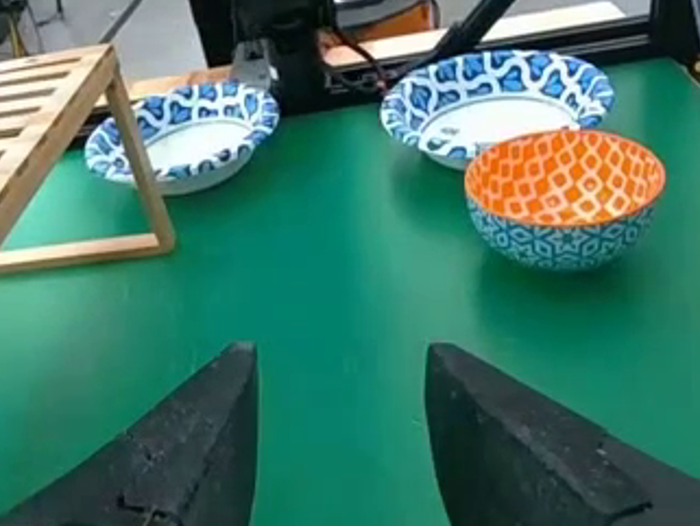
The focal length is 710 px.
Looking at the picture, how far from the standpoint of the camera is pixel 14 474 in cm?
39.5

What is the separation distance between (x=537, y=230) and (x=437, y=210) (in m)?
0.134

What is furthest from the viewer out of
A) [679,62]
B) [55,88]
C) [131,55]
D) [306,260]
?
[131,55]

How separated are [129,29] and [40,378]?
3457 mm

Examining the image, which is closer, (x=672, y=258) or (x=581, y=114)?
(x=672, y=258)

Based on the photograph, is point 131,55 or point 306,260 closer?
point 306,260

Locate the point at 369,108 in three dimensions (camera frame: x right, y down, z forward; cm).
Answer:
(1.8, -15.5, 71.2)

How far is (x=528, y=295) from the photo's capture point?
46.0 centimetres

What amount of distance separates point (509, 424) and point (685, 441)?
327 millimetres

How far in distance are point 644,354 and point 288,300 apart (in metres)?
0.221

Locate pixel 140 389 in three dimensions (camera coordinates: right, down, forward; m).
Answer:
(-0.133, 0.080, 0.437)

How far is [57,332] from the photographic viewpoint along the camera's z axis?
0.494 m

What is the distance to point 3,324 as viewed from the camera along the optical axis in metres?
0.510

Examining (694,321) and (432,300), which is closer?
(694,321)

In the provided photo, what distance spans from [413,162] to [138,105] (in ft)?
0.995

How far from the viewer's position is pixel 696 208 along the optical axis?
511 mm

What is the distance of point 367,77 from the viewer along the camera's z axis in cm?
73.3

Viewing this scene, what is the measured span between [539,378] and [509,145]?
0.178 m

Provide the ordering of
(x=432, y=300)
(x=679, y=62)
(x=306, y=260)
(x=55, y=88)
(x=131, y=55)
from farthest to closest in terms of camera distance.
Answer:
(x=131, y=55), (x=679, y=62), (x=306, y=260), (x=432, y=300), (x=55, y=88)

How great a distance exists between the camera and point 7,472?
39.7 cm

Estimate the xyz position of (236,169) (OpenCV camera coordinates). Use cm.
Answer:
(-10.2, -8.3, 61.8)

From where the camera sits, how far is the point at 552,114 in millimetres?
627

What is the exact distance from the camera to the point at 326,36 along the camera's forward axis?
2.312ft
